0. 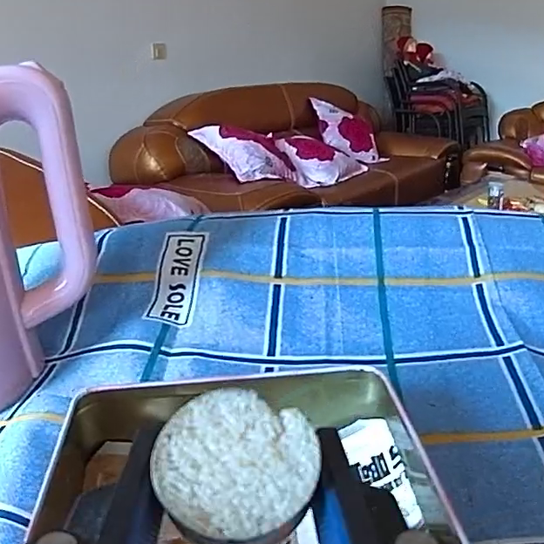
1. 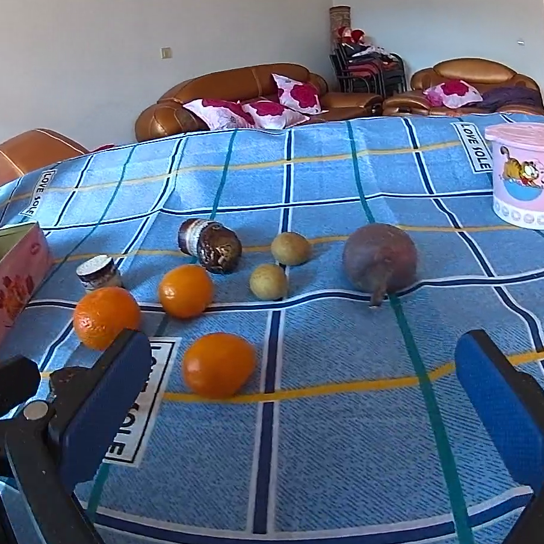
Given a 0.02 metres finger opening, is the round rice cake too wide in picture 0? Yes
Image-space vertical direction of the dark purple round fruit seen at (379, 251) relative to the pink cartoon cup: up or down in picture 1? Down
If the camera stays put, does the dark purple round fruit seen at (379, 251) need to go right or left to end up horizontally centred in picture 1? Left
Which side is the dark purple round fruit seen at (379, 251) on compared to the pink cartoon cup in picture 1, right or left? Left
